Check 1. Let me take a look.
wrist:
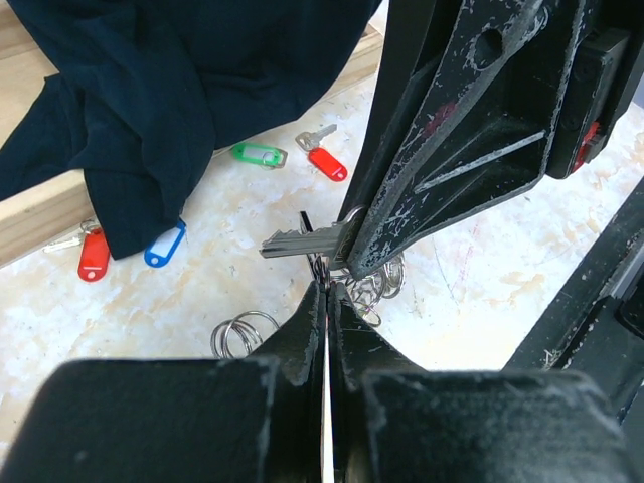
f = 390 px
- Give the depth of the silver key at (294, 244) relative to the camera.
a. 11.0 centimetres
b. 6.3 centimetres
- a.
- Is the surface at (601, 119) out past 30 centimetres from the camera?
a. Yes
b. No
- b.
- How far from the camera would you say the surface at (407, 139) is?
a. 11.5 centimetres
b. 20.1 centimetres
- a.
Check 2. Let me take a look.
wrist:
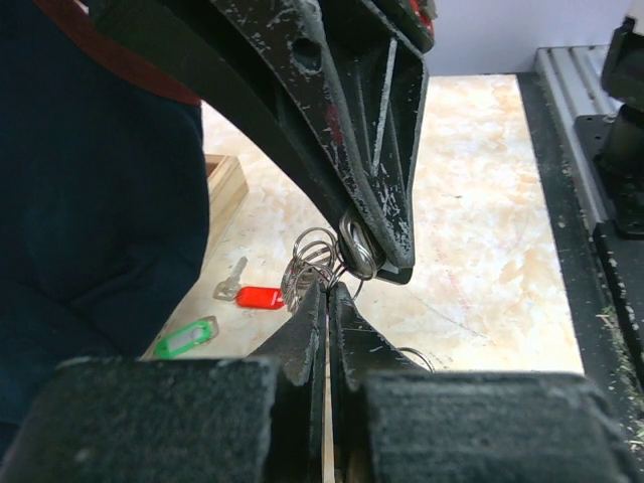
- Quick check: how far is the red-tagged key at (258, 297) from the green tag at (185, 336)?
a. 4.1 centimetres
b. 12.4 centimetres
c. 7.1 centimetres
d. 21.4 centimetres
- c.
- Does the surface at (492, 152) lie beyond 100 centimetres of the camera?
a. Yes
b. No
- b.
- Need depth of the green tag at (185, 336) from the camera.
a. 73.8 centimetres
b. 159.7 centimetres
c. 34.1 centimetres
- c.
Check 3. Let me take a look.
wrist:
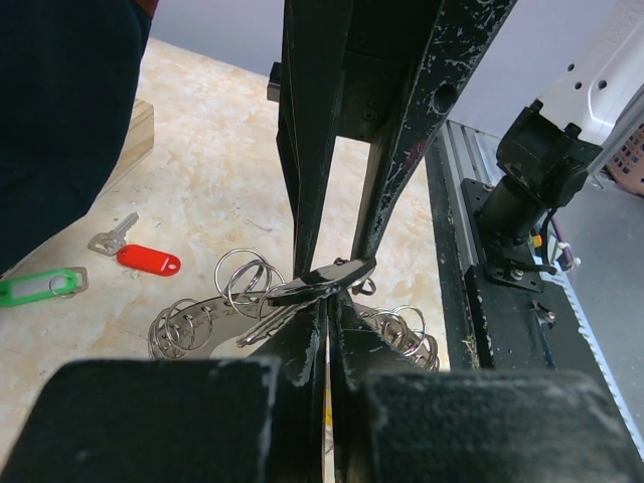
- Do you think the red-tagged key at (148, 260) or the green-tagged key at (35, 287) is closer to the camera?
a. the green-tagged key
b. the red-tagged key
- a.
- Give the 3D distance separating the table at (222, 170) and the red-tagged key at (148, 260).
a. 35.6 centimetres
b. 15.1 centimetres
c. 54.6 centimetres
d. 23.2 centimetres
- b.
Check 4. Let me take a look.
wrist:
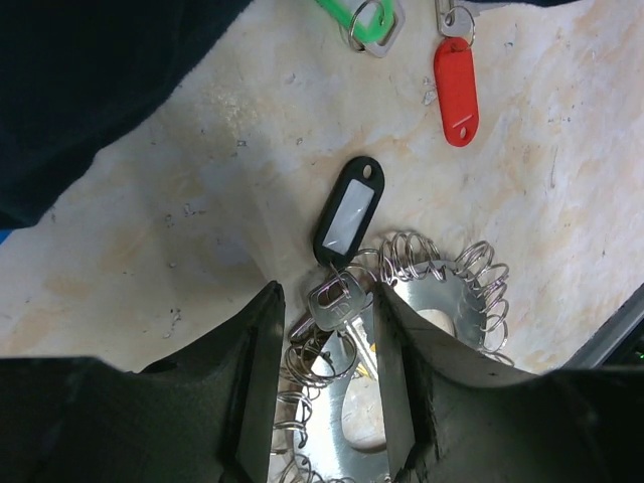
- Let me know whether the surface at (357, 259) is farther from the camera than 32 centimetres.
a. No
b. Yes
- a.
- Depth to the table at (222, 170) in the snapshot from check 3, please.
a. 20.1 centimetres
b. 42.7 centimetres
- b.
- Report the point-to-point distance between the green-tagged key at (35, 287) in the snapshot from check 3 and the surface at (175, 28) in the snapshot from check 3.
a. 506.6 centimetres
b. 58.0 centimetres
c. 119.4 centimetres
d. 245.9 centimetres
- b.
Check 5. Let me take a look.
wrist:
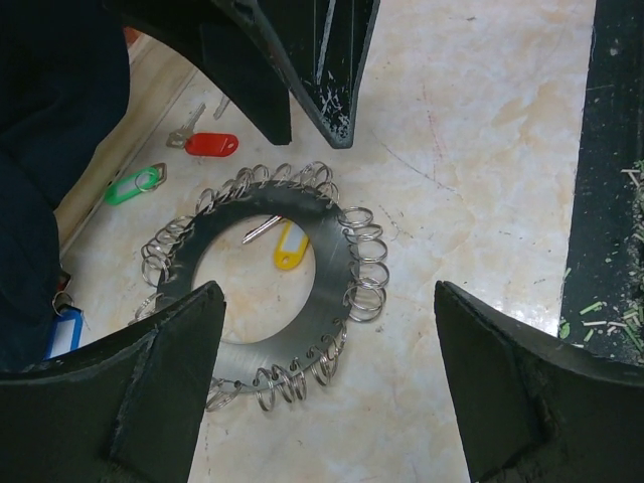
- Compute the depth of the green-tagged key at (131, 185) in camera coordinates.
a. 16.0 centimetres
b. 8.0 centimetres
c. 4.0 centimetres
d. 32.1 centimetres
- d.
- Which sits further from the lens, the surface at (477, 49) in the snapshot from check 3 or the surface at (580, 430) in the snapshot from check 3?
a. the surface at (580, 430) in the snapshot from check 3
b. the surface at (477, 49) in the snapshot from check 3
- b.
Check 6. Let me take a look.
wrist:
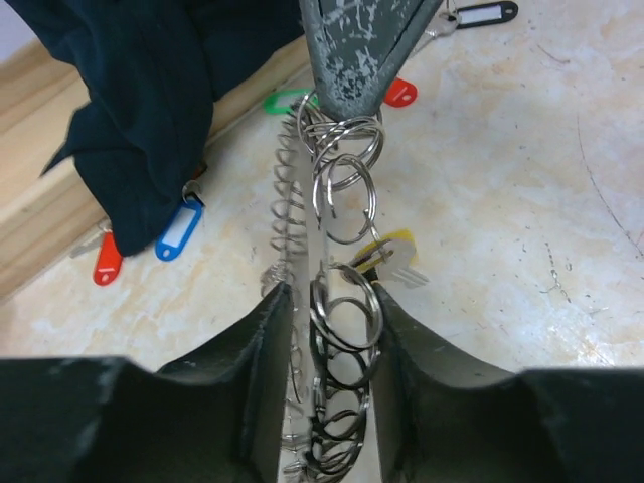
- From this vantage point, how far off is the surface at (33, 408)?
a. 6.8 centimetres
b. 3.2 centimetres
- b.
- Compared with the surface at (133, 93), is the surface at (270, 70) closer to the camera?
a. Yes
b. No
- b.
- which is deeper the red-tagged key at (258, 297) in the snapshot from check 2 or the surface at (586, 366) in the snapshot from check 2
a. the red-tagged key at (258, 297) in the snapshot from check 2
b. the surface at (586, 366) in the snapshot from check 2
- a.
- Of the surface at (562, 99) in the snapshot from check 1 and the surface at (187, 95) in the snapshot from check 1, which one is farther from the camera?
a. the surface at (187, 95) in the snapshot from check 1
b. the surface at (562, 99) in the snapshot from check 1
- a.
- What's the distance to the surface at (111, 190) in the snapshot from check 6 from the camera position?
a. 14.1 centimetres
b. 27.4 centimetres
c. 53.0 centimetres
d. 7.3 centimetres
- b.
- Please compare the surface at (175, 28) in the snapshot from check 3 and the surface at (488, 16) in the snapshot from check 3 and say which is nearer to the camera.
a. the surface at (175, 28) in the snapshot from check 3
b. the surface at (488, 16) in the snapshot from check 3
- b.
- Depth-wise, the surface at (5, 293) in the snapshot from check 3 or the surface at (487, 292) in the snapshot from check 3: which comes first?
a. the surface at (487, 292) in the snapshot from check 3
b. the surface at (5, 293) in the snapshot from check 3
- b.
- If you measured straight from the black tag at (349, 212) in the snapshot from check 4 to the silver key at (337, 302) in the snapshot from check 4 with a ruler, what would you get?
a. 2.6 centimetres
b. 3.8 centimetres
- b.
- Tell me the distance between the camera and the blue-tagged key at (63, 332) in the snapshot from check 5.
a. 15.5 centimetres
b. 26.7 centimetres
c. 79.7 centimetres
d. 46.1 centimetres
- b.
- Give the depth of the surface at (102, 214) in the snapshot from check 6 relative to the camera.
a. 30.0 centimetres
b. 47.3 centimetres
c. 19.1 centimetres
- a.
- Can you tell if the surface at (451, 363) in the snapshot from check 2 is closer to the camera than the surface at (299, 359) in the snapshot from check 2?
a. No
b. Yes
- a.
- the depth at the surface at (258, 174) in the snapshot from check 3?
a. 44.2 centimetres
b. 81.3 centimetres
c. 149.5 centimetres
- a.
